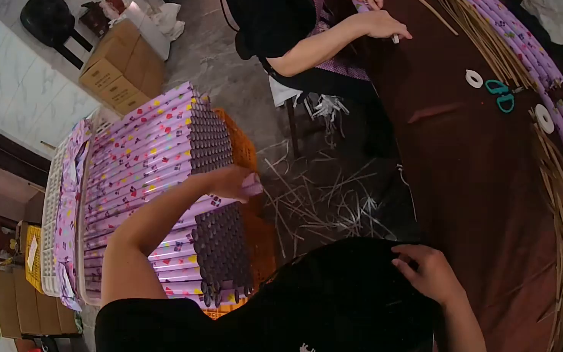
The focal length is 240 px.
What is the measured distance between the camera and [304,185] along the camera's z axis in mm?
1231

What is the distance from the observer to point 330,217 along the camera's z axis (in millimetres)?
1120

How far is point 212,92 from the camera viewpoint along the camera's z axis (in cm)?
168.9

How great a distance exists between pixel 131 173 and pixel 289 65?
1.883 ft

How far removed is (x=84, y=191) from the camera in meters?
0.491

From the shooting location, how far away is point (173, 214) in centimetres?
34.9

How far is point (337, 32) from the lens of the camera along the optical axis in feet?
1.453

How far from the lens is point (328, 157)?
1231mm

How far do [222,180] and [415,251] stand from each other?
36.9 cm

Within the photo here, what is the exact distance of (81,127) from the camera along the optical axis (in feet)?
1.821

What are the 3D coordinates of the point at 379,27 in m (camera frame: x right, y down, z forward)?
(0.221, -0.329, 0.412)

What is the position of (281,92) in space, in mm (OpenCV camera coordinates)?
(0, -319, 862)

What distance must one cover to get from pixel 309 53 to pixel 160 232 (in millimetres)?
469

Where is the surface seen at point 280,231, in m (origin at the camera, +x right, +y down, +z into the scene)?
(-0.006, 0.282, 1.168)

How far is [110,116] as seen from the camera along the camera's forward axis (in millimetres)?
704
